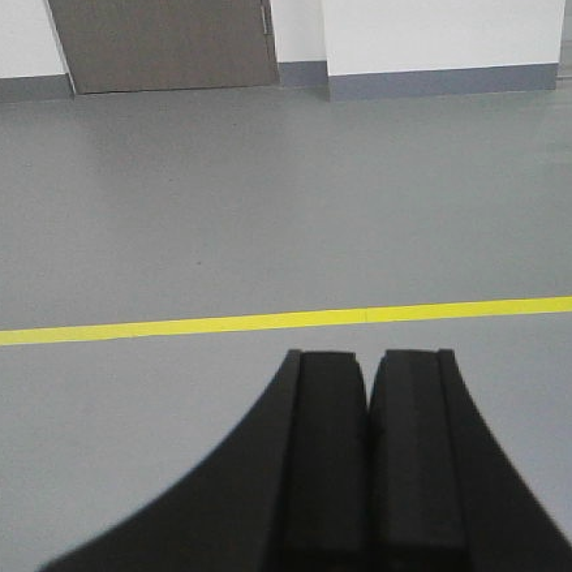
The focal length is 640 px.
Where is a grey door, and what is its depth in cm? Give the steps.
Pixel: (153, 17)
Edges: (55, 20), (270, 11)
Size in the image = √((270 - 55)² + (20 - 11)²) = 215 px
Real size ≈ 92.5 cm
Depth = focal length · real size / size in the image = 640 · 92.5 / 215 = 275.3 cm
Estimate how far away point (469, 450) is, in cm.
9.4
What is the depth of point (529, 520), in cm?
8.2
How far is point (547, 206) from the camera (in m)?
1.909
